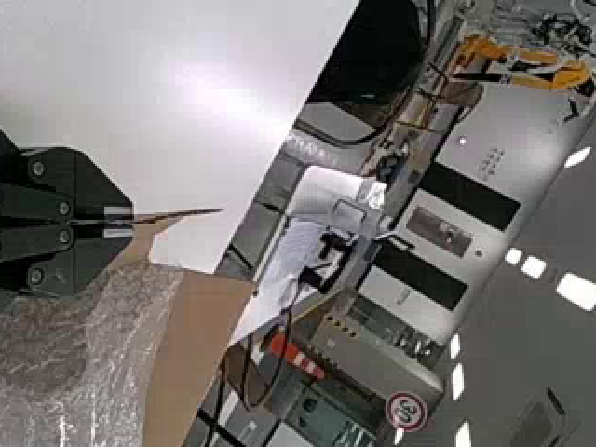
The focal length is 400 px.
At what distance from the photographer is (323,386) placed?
33.370 feet

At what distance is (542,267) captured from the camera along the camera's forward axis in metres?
6.24

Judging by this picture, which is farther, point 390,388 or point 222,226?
point 390,388

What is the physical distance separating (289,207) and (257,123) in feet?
1.90

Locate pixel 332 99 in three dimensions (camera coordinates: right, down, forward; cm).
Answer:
(10.4, -38.0, 123.4)

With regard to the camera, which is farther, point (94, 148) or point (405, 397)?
point (405, 397)

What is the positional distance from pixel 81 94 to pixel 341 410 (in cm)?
1084.4

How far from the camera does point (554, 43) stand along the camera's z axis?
10.433 ft

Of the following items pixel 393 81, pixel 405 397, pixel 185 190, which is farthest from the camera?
pixel 405 397

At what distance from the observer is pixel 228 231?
1.813 feet

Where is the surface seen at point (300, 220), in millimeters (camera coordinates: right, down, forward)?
(7, -8, 1135)

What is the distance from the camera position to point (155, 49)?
0.996 feet

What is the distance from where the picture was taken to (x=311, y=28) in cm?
46.4

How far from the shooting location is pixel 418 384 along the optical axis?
297.86 inches

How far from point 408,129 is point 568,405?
3307mm

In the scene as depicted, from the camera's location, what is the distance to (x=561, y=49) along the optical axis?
3.20 m

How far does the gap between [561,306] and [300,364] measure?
317.0 cm

